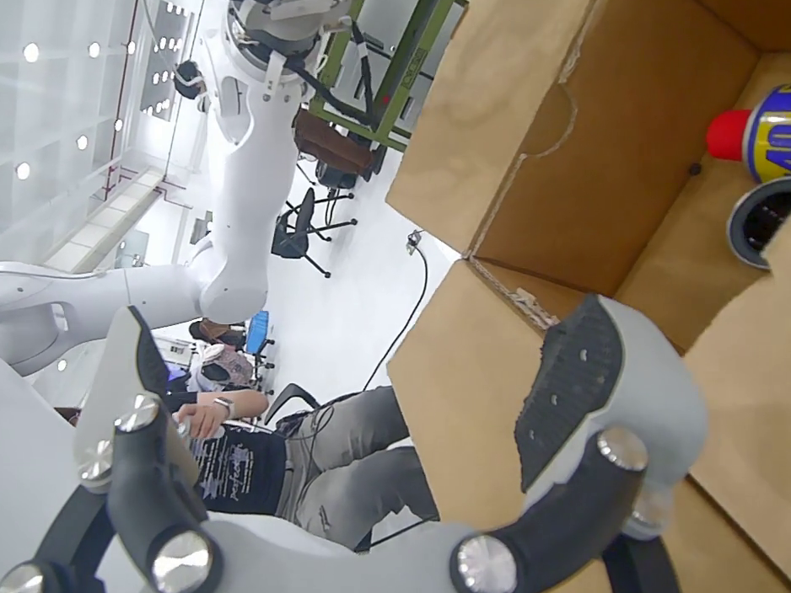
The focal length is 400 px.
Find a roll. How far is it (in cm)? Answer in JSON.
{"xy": [762, 221], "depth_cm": 20.5}
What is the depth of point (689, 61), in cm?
27.4
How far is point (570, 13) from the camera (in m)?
0.262
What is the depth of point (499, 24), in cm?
32.3
